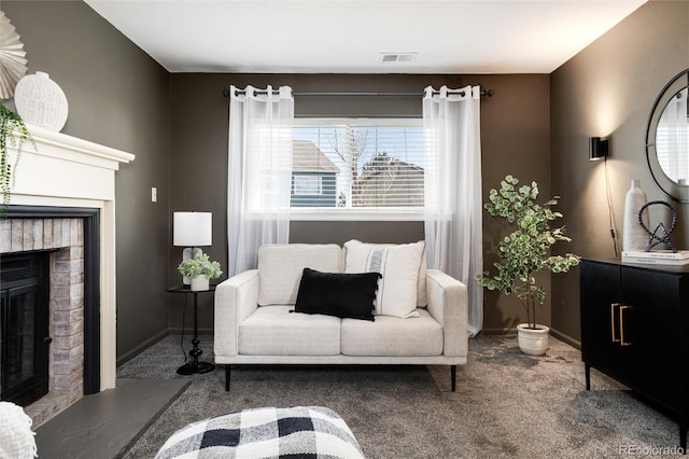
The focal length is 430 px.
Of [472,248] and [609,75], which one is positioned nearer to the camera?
[609,75]

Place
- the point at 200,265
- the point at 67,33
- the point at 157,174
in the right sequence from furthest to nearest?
1. the point at 157,174
2. the point at 200,265
3. the point at 67,33

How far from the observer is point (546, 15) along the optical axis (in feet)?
9.53

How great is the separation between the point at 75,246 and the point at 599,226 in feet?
11.7

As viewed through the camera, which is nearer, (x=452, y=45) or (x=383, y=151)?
(x=452, y=45)

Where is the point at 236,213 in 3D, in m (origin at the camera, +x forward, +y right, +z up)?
(3.87, -0.96, 0.14)

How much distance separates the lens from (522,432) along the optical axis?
2.13 meters

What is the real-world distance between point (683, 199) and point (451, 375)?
5.54 ft

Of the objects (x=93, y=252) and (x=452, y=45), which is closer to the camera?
(x=93, y=252)

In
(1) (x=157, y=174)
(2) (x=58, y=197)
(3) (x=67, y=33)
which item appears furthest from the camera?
(1) (x=157, y=174)

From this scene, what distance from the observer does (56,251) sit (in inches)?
93.4

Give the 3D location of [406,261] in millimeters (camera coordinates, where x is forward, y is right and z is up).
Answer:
(2996, 427, -219)

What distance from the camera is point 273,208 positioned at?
384cm

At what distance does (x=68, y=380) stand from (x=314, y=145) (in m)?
2.64

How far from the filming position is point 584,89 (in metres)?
3.52

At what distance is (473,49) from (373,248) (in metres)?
1.80

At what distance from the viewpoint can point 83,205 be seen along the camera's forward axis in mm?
2406

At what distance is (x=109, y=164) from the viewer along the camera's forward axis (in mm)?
2598

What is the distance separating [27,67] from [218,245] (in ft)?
6.82

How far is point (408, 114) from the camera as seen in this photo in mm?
4047

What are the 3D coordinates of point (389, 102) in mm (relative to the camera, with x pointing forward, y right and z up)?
(4059, 417, 1181)

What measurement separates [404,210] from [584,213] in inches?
58.5

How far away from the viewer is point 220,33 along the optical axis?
3203mm
